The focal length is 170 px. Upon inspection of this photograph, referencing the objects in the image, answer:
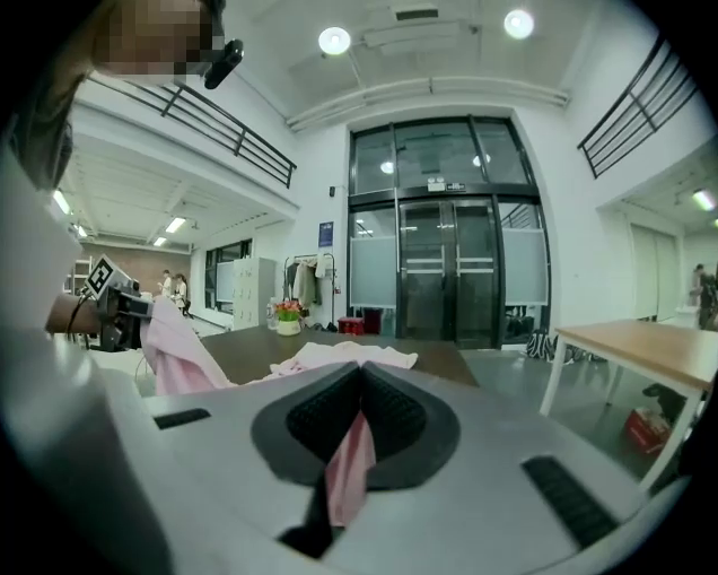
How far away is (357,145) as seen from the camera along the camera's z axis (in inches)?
123.21

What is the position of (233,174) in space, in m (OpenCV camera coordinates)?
(-1.804, -1.593, 1.815)

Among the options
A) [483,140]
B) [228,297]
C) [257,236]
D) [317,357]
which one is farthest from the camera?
[228,297]

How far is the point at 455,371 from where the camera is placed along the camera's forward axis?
1.600ft

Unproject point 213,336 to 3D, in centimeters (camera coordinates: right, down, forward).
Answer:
(-78.0, 26.9, 74.2)

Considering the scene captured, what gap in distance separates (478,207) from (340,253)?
245.1 centimetres

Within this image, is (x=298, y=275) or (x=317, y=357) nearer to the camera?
(x=317, y=357)

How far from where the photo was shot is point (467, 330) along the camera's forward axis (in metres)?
2.403

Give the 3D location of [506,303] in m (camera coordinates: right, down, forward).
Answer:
(2.340, 0.272, 2.208)

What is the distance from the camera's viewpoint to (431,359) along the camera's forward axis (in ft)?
1.946

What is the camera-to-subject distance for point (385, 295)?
292.6 cm

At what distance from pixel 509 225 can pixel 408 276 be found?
1.962 metres

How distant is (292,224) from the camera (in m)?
3.230

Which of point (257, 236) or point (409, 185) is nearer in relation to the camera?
point (409, 185)

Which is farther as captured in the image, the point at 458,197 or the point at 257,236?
the point at 257,236

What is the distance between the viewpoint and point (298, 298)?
257.2 cm

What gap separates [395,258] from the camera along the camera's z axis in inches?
109.65

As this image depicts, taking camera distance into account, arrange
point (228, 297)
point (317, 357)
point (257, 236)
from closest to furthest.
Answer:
point (317, 357)
point (257, 236)
point (228, 297)

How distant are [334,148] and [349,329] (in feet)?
11.566

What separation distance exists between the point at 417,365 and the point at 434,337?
2.351 meters

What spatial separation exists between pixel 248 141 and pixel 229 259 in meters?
3.789

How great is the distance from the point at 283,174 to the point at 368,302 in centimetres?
314.6

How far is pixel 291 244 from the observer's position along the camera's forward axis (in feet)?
10.630
